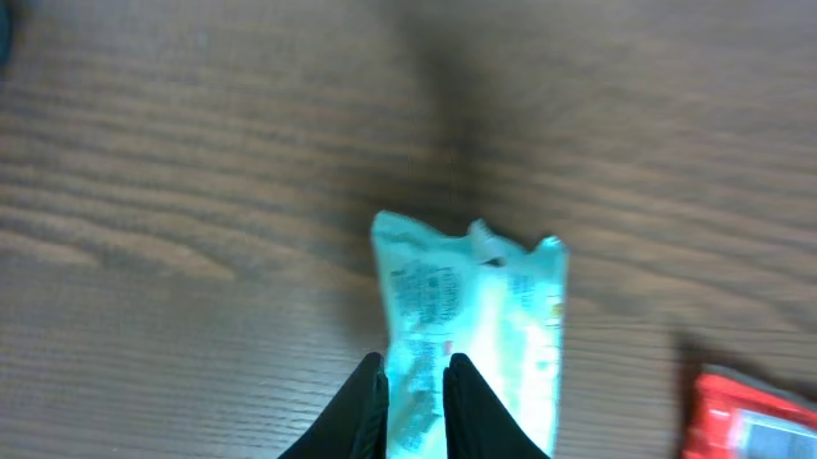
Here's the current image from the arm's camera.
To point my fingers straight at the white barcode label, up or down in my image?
down
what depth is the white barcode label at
about 6.0 in
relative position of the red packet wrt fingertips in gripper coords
5.1 in right, 2.4 in down, 1.4 in forward
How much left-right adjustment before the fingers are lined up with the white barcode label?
5.3 in right
